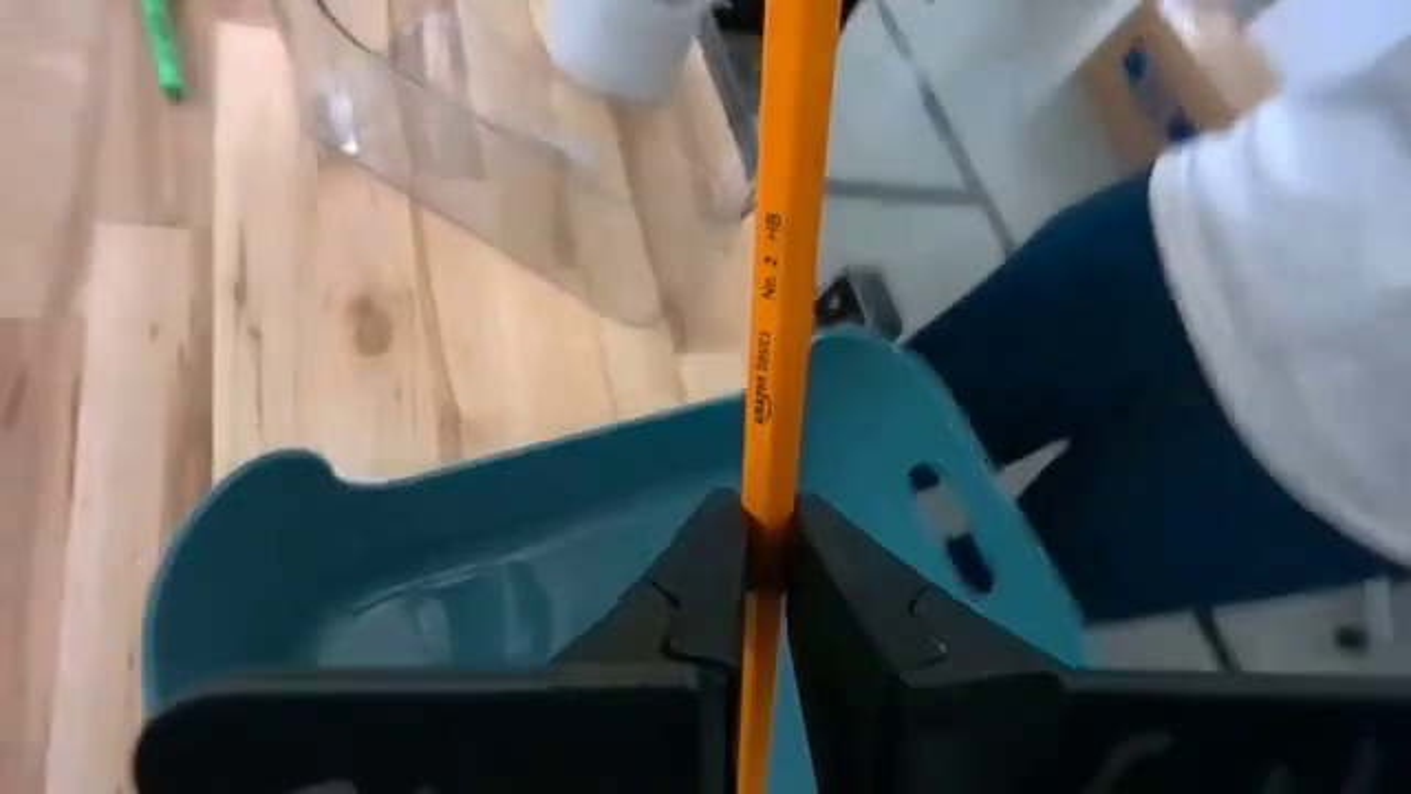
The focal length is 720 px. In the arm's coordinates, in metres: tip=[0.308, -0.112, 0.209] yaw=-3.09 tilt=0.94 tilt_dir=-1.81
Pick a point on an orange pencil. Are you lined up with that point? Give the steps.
Orange pencil: at (777, 263)
Going straight down, the gripper lands at: (532, 718)
Offset right in the image: about -0.017 m (measured in the arm's xy plane; from this camera angle, the point appears right of the landing spot)
Offset up in the image: about 0.016 m
Image right, in the arm's axes = (cos(yaw), sin(yaw)) = (cos(-3.09), sin(-3.09)) = (-0.999, -0.052)
Image up, in the arm's axes = (-sin(yaw), cos(yaw)) = (0.052, -0.999)
Move = offset right * image right + offset up * image up = -0.017 * (-0.999, -0.052) + 0.016 * (0.052, -0.999) = (0.018, -0.015) m
Target = tip + move = (0.308, -0.112) + (0.018, -0.015) = (0.326, -0.127) m
Distance to move = sqrt(0.018^2 + (-0.015)^2) = 0.023 m
Lined up (within 0.02 m)? 0.023 >= 0.02, so no
